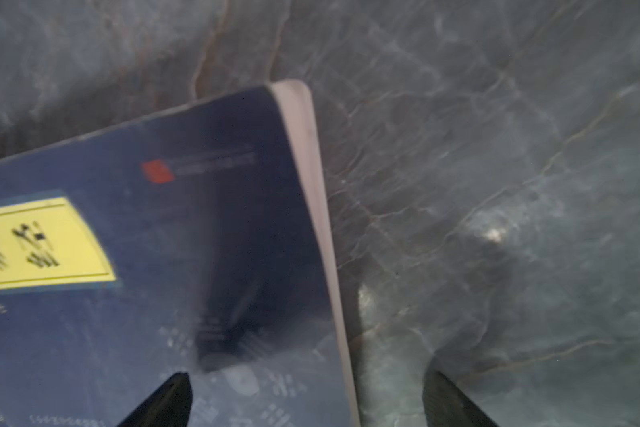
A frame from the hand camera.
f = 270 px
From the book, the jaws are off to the right as seen in the photo.
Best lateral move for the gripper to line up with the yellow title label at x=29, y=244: left.
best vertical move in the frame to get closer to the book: up
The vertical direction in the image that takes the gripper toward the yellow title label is up.
